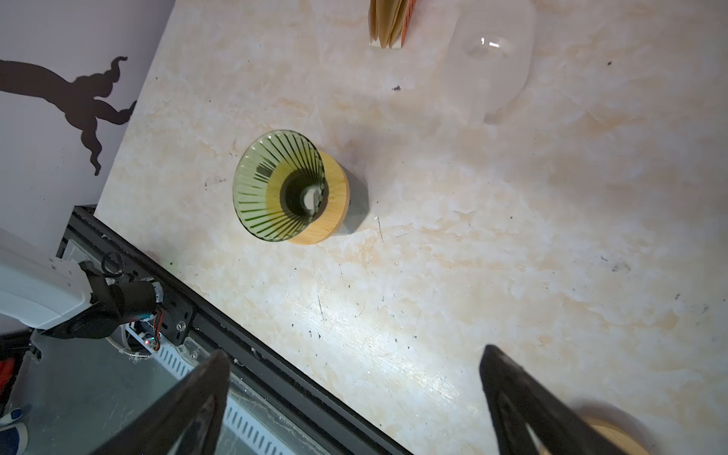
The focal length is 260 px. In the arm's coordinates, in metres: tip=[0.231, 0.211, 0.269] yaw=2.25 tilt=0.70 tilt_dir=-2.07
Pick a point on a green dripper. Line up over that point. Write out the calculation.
Green dripper: pixel (276, 185)
Spot straight below the gripper: (411, 289)
Offset right in the picture ≈ -0.129 m
Offset up in the picture ≈ 0.111 m
Picture right, in the arm's axes = (cos(yaw), sin(yaw)) = (cos(2.25), sin(2.25)) = (-0.628, 0.778)
Picture up, in the arm's axes = (-sin(yaw), cos(yaw)) = (-0.778, -0.628)
Move = offset right × picture right + offset up × picture up = -0.129 × (-0.628, 0.778) + 0.111 × (-0.778, -0.628) = (-0.005, -0.170) m
New position = tip + move = (0.231, 0.211) + (-0.005, -0.170) = (0.226, 0.041) m
Length of the move = √((-0.005)² + (-0.170)²) = 0.170 m
Lined up before moving (within 0.02 m)? 0.170 ≥ 0.02, so no
